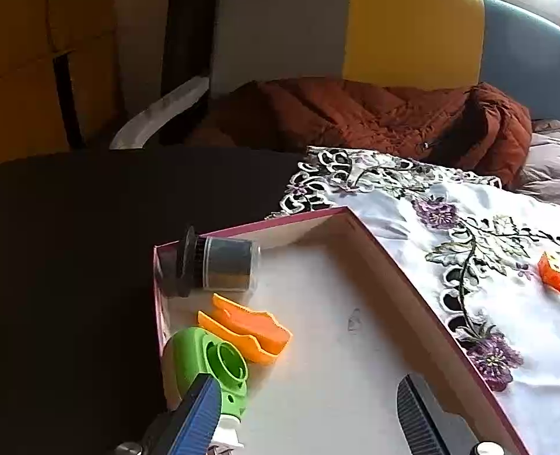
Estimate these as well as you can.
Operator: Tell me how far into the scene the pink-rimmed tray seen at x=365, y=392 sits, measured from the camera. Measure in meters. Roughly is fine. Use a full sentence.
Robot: The distance from the camera to the pink-rimmed tray seen at x=365, y=392 is 0.22m.
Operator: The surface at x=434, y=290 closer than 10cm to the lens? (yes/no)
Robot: no
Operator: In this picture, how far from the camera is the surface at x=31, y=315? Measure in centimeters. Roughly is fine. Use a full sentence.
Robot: From the viewpoint of this photo, the surface at x=31, y=315 is 28cm away.
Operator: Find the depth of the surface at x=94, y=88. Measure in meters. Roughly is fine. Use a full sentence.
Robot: The surface at x=94, y=88 is at a depth of 1.11m.
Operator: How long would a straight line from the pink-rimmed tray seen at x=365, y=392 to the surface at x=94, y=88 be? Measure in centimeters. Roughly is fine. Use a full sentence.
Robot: From the pink-rimmed tray seen at x=365, y=392 to the surface at x=94, y=88 it is 132cm.
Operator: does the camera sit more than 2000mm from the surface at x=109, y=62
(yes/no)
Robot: no
